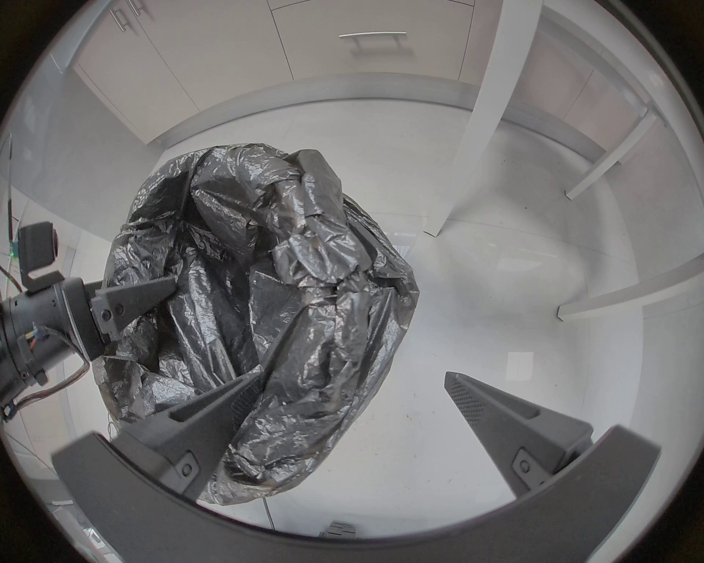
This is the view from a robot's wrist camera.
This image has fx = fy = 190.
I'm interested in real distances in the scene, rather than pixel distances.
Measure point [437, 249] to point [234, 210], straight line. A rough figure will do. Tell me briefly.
Straight line: 0.32 m.
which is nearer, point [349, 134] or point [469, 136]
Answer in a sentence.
Point [469, 136] is nearer the lens.
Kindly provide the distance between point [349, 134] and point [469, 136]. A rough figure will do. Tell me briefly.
Close to 0.39 m.
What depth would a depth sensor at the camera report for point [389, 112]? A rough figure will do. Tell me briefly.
Looks like 0.43 m.
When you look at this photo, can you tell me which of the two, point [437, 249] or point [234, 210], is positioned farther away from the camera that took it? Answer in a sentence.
Point [437, 249] is more distant.
